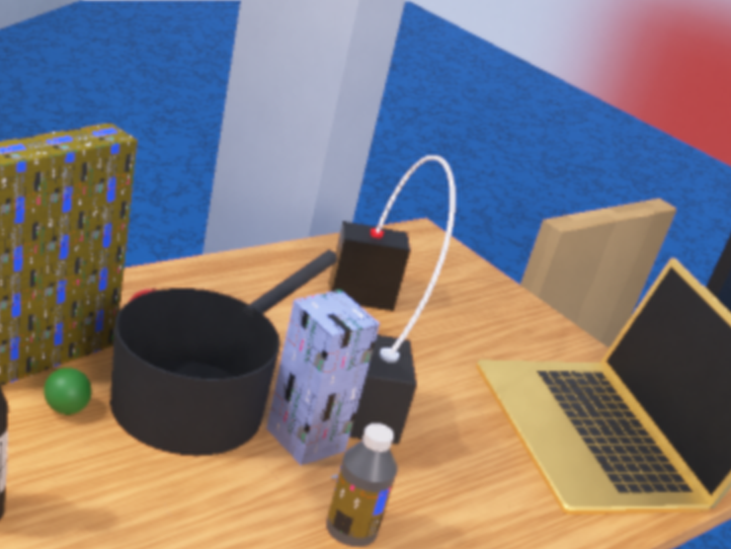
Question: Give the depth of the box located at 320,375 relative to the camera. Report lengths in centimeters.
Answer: The camera is separated from the box located at 320,375 by 114.8 cm.

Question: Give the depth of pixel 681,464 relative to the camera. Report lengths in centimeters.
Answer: The camera is separated from pixel 681,464 by 136.6 cm.

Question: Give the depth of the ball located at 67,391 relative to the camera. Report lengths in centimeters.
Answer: The camera is separated from the ball located at 67,391 by 116.2 cm.

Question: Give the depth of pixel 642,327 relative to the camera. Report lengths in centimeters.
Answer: The camera is separated from pixel 642,327 by 150.2 cm.

